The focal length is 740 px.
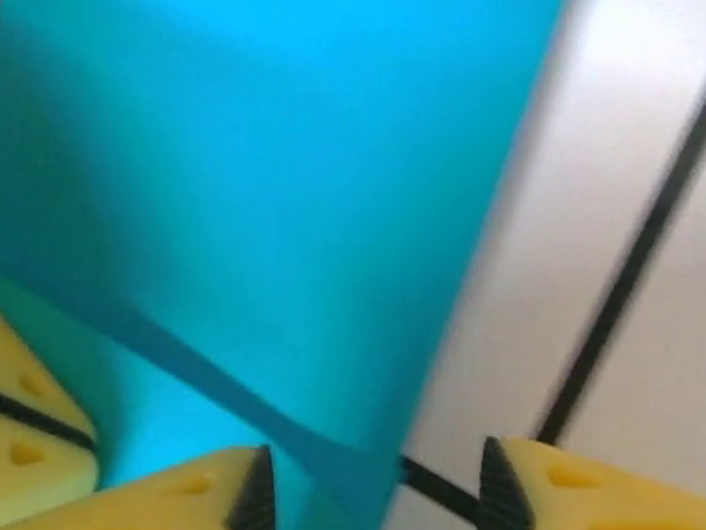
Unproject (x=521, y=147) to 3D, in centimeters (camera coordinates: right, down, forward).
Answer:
(2.6, -1.8, 11.2)

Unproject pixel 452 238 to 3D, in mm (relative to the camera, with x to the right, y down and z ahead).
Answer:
(15, -4, 114)

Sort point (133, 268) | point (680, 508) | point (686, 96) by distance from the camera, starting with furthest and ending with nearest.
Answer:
point (133, 268)
point (686, 96)
point (680, 508)

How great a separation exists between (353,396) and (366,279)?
18 mm

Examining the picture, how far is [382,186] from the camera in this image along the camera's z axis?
116 mm

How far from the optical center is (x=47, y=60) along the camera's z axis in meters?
0.13

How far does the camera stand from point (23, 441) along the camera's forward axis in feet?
0.35

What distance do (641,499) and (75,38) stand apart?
115mm

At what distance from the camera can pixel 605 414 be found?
108 millimetres

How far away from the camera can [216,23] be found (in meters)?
0.12

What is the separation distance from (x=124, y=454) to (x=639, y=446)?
0.262 ft

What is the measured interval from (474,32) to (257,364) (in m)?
0.06

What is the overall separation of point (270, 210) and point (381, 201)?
0.060 ft

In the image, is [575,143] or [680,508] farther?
[575,143]

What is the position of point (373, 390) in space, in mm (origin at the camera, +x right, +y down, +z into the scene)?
(3, 19, 116)

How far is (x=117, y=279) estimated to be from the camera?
12.7 centimetres

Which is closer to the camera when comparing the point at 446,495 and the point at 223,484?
the point at 223,484

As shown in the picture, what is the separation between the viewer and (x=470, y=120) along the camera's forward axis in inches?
4.44

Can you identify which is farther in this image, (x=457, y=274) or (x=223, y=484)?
(x=457, y=274)

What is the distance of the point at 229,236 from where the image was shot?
4.81 inches

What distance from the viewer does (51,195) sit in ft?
0.43

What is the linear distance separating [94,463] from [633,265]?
0.09 m

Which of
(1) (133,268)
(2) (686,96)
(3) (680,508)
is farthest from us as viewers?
(1) (133,268)
